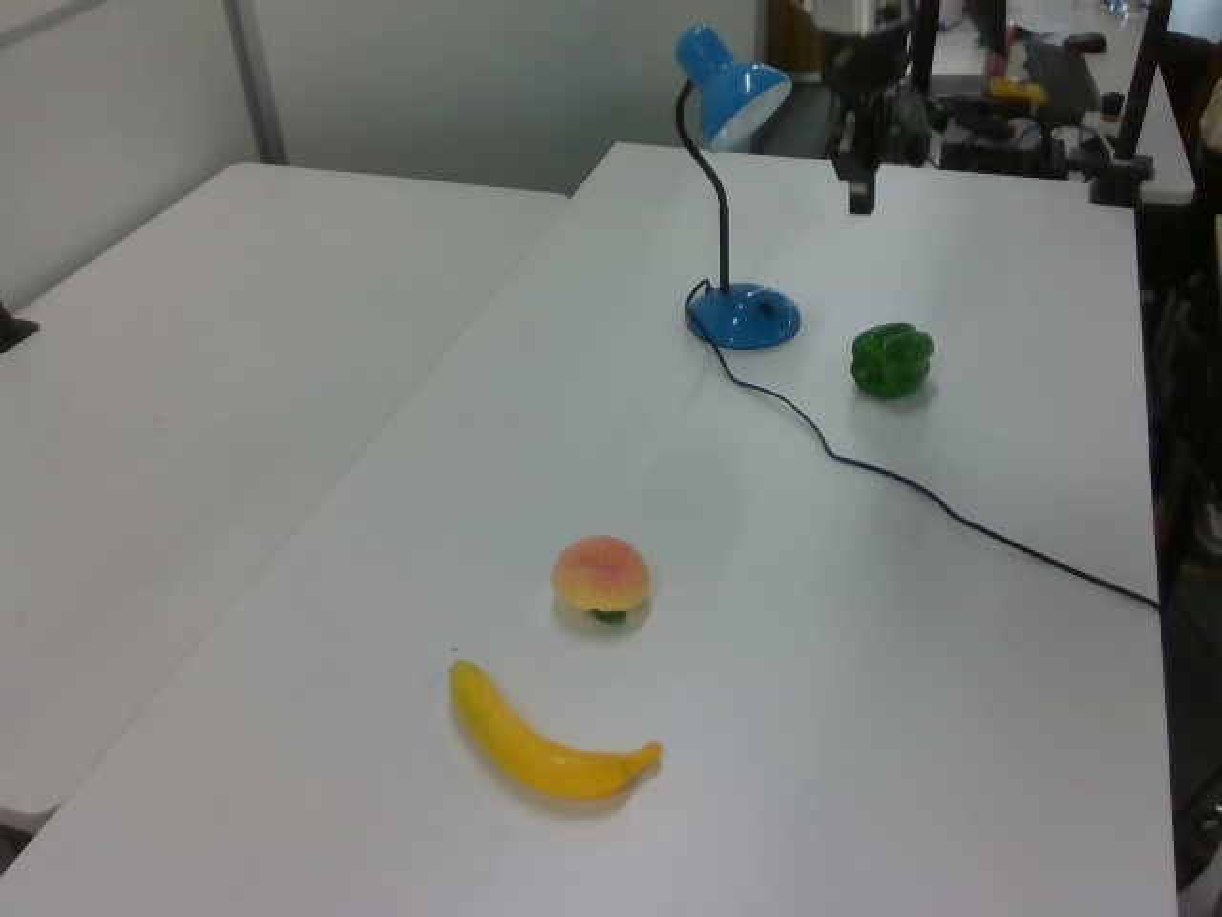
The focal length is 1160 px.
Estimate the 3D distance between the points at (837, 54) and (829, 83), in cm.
2.9
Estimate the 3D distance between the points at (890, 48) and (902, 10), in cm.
3.3
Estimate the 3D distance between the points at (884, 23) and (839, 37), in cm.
5.4
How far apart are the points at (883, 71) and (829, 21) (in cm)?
6.3
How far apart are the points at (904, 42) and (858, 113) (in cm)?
6.8
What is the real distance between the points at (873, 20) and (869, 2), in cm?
1.5
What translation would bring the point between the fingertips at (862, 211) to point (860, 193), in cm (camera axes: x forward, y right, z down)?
-2.5, -0.7, -1.1
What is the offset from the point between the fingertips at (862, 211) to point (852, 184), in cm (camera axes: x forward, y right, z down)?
-2.7, -1.5, -1.9
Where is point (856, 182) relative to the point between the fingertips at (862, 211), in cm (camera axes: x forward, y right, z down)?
-3.1, -1.2, -2.0
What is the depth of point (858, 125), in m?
1.018
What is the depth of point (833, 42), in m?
0.992
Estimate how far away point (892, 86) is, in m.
1.006
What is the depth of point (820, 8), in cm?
97.9
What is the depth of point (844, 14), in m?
0.963
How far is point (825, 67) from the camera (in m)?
1.014
